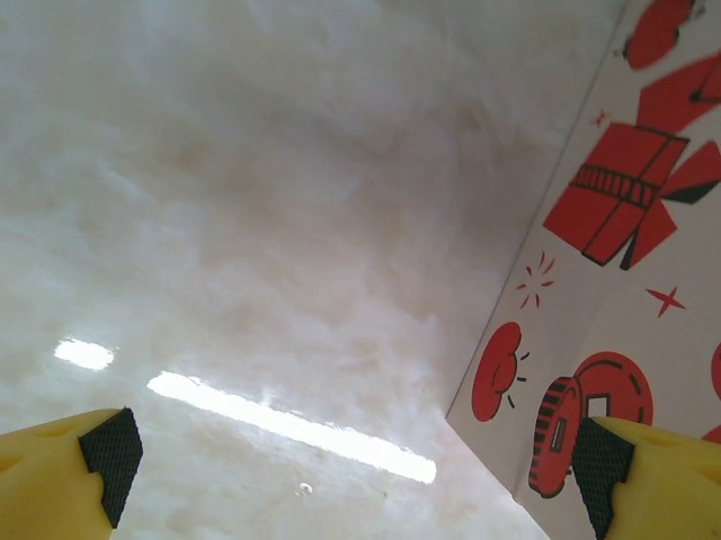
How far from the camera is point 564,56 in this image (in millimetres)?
186

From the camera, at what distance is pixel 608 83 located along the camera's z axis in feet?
0.59

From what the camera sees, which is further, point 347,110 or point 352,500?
point 352,500

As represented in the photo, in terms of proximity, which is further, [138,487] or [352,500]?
[352,500]

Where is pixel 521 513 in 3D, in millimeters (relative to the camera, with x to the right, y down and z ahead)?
(84, 121, 221)

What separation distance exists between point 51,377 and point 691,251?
21.3 centimetres

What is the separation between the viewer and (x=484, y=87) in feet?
0.59

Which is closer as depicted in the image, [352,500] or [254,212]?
[254,212]

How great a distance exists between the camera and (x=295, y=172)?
0.17 meters

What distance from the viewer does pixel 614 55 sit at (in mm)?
184

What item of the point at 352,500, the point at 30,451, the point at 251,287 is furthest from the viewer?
the point at 352,500

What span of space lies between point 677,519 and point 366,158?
0.466ft

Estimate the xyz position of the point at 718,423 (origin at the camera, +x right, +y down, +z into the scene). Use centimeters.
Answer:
(8.6, 3.5, 10.3)

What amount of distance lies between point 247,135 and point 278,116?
1.4 cm

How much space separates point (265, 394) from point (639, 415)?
129 millimetres

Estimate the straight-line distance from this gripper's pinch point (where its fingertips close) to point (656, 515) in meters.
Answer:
0.05

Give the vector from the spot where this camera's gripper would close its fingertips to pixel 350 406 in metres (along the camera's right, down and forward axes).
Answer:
(-0.002, 0.023, 0.096)

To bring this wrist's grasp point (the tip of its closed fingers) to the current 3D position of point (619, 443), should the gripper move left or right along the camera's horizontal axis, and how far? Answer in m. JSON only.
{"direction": "right", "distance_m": 0.047}

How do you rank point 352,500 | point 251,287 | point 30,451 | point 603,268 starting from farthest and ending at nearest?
point 352,500 > point 251,287 > point 603,268 > point 30,451

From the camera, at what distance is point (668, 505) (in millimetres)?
68

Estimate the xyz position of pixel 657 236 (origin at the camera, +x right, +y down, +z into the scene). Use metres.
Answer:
(0.093, -0.011, 0.134)

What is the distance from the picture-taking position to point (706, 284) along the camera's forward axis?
4.55 inches

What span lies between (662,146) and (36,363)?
228 mm

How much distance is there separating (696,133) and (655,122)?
19 millimetres

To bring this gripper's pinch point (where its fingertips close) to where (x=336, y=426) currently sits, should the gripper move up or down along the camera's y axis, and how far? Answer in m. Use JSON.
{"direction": "down", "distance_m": 0.031}

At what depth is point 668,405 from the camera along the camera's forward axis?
0.377 ft

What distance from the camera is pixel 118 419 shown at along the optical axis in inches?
3.47
